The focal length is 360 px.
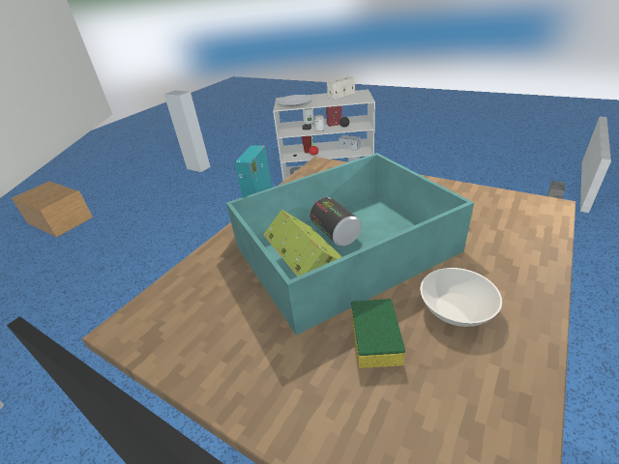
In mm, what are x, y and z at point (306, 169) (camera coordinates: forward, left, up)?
(1145, 11, 196)

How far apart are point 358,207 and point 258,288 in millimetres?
355

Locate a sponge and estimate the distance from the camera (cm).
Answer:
[377, 333], 56.8 cm

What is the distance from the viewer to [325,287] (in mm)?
603

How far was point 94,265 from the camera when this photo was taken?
231.6cm

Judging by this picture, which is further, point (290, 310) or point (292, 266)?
point (292, 266)

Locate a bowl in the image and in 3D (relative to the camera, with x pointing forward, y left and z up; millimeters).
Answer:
(460, 297), at (659, -274, -118)

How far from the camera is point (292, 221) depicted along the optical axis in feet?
2.317

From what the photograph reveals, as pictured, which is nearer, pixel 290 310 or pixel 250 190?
pixel 290 310

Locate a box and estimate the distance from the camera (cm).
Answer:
[299, 244], 66.9 cm

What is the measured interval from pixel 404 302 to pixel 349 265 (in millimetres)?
144

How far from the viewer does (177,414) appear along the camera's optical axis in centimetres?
146.7

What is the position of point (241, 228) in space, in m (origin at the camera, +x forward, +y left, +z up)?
(0.727, 0.136, 0.007)

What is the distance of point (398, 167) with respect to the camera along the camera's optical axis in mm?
848

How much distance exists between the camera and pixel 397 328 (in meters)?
0.573

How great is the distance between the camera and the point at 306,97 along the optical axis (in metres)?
2.421

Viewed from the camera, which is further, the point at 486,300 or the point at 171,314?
the point at 171,314

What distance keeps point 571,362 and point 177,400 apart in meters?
1.627

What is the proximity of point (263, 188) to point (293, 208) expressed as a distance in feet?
0.275

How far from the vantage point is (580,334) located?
1.607 m

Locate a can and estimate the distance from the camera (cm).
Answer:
(336, 221), 77.2 cm
